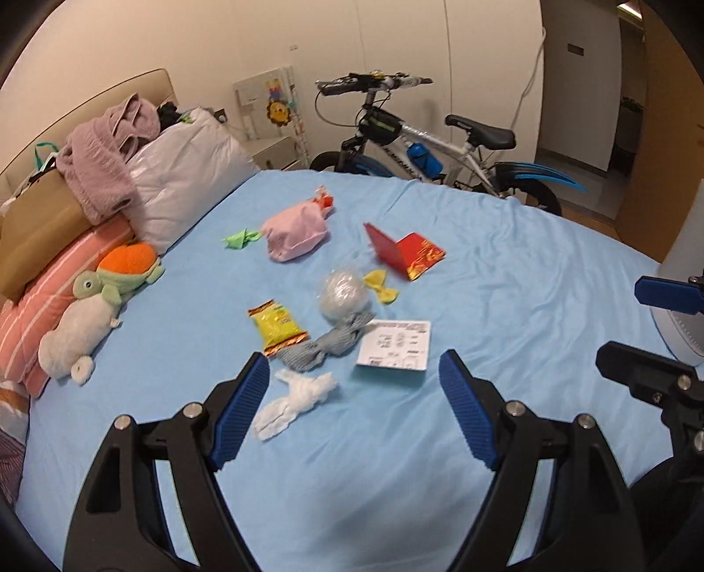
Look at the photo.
**To shift a digital zoom from framing the bicycle to framing the white crumpled tissue, which horizontal direction must the view pan in the image, right or left?**
left

**To make the bicycle bump the white crumpled tissue by a sideways shove, should the shove go leftward or rightward, as the camera sees it?**
leftward

**Someone says the bicycle is nearer to the camera than the grey sock near (327,345). Are they right?**
no

**Rebuilding this photo as paper cutout layers, should the bicycle be placed in front of the yellow snack wrapper?**
no

**Which way should the wrist camera pan, right or left, to push the green scrap near (240,239) out of the image soonest?**
right

